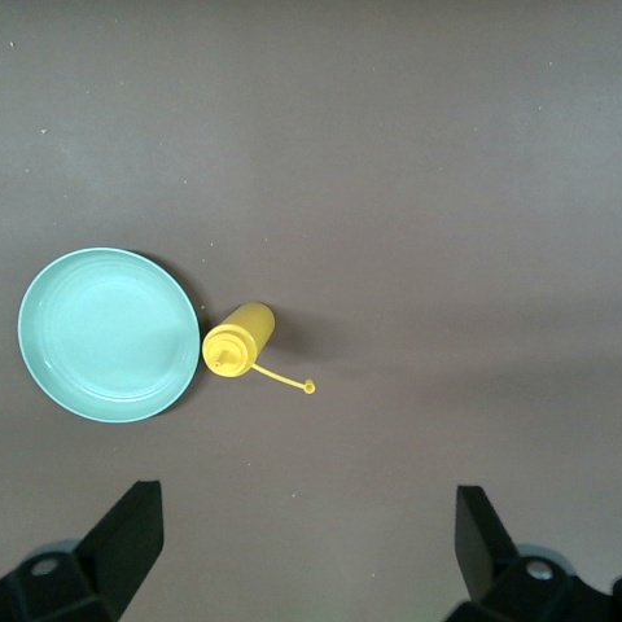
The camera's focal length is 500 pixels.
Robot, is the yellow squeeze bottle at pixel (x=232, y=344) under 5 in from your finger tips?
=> Nope.
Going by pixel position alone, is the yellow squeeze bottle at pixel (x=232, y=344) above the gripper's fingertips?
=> Yep.
